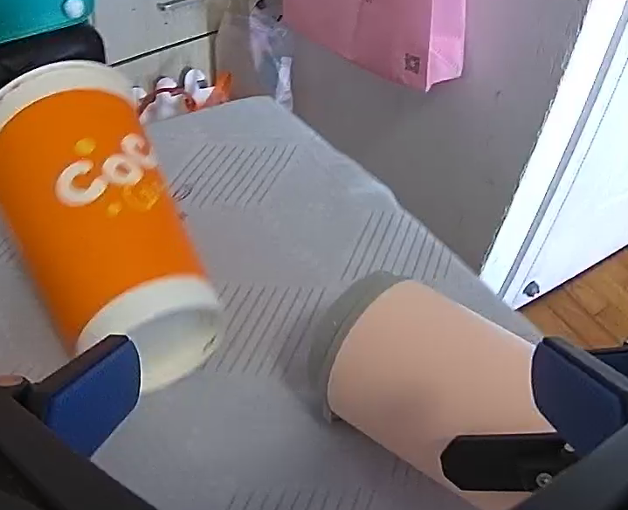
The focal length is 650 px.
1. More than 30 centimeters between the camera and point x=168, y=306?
No.
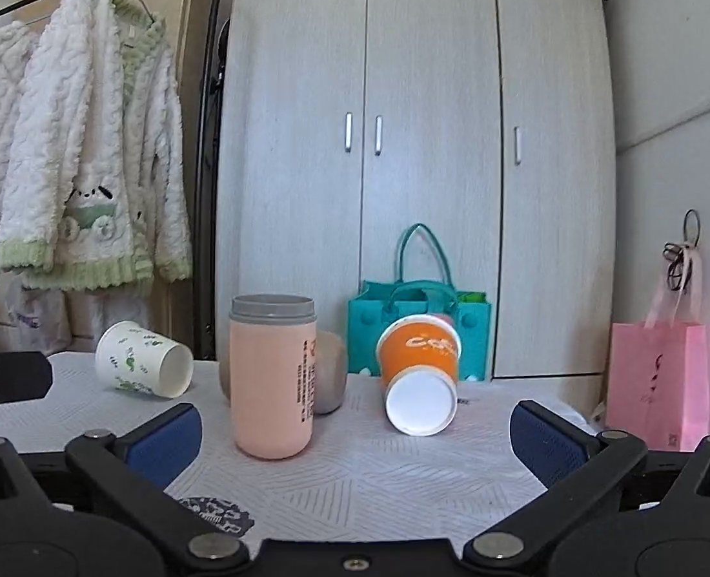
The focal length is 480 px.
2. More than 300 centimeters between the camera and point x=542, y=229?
No.
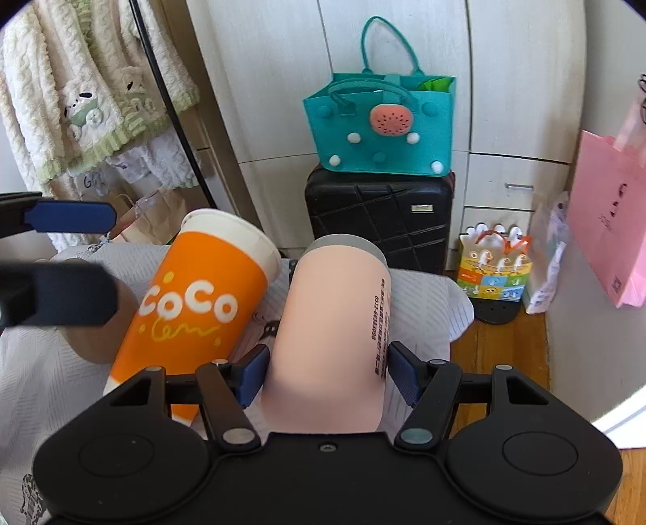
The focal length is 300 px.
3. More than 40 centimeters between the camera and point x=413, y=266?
Yes.
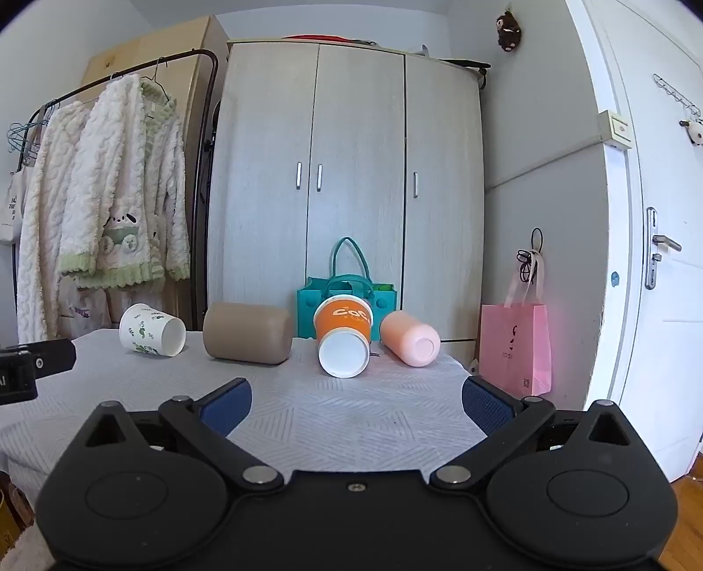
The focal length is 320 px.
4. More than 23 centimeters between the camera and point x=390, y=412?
Yes.
